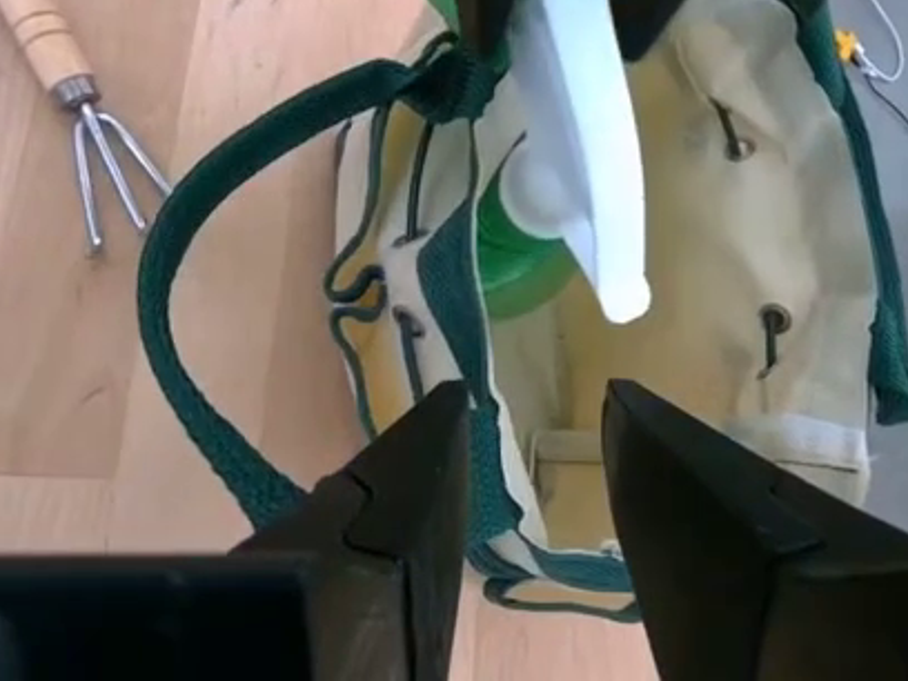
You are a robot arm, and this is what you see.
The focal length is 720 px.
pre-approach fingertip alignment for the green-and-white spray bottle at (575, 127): 0.5 in to the right; 1.4 in up
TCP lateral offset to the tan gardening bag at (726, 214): 3.0 in to the right
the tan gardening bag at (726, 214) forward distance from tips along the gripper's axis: 5.2 in
